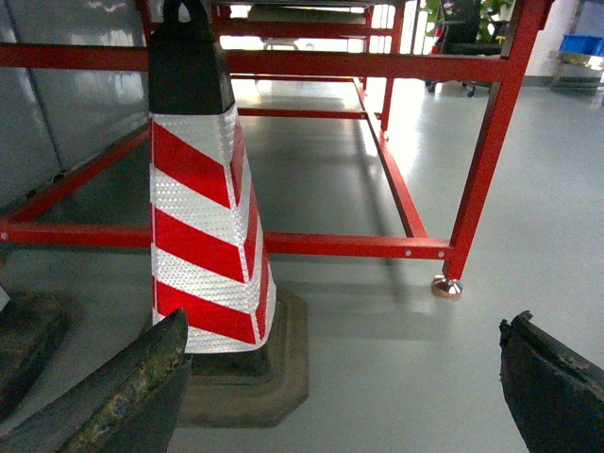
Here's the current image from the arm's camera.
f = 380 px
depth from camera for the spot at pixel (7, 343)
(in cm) The depth is 72.8 centimetres.
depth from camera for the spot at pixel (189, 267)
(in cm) The depth is 60.0 centimetres.
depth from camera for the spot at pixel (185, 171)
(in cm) The depth is 55.0 centimetres.
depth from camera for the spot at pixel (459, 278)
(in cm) The depth is 92.2 centimetres.
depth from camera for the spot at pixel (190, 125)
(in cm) The depth is 52.3 centimetres.
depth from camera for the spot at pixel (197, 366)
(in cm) The depth is 71.7 centimetres.
